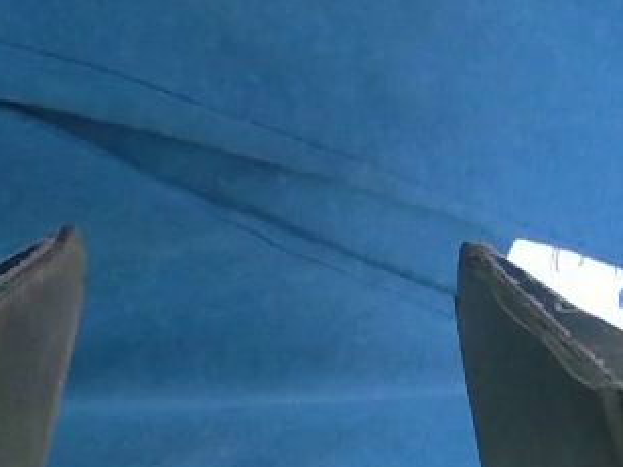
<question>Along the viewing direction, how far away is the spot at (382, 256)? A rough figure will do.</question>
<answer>9 in</answer>
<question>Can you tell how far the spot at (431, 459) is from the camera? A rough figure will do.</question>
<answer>11 in</answer>
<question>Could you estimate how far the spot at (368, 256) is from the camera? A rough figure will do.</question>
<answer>9 in</answer>
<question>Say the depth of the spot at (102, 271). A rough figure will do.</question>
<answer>8 in</answer>
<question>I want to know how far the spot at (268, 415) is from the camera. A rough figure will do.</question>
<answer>10 in</answer>
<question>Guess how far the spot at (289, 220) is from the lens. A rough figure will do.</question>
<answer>8 in</answer>
